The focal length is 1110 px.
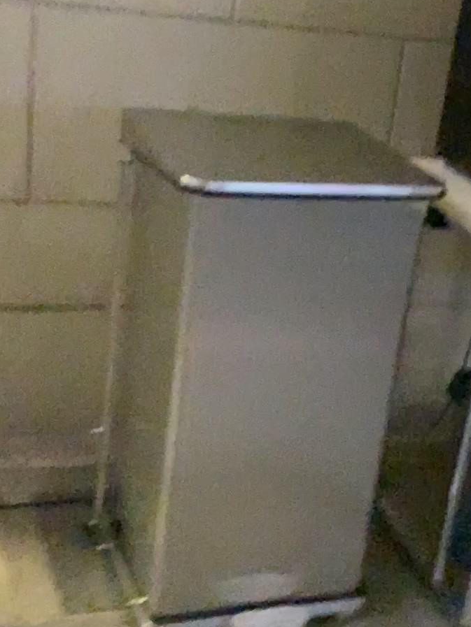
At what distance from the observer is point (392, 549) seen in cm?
213

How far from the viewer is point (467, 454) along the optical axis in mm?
1945

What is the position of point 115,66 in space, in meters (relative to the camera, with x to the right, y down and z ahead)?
(-0.23, -0.47, 2.16)

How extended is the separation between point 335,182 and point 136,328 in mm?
553

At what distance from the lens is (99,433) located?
7.30 ft

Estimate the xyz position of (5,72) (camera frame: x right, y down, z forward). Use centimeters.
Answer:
(-43, -45, 211)

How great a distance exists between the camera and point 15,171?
2186mm

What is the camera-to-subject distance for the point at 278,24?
222cm

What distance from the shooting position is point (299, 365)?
162cm

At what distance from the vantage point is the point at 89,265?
231 centimetres

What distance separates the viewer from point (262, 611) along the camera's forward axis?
71.5 inches

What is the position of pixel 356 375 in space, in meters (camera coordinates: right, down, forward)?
(0.18, 0.10, 1.68)

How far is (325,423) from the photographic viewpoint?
1.70 m
